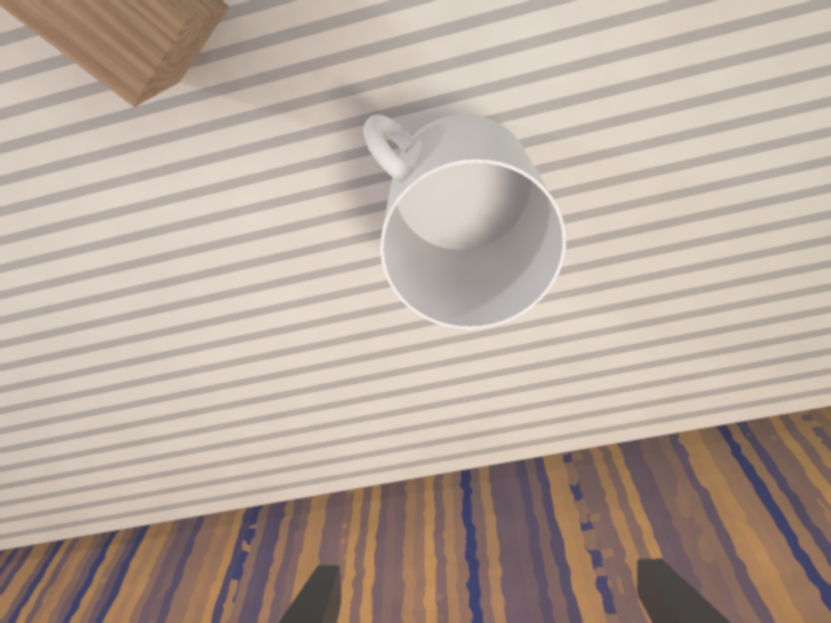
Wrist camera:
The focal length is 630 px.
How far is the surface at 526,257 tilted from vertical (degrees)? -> 1 deg
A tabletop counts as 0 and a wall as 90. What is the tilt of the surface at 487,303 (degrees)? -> 89 deg
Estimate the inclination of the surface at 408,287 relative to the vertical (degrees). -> 1 deg
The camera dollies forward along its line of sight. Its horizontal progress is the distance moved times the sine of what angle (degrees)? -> 30 deg
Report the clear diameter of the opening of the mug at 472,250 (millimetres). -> 95mm
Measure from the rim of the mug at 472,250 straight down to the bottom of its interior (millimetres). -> 101mm
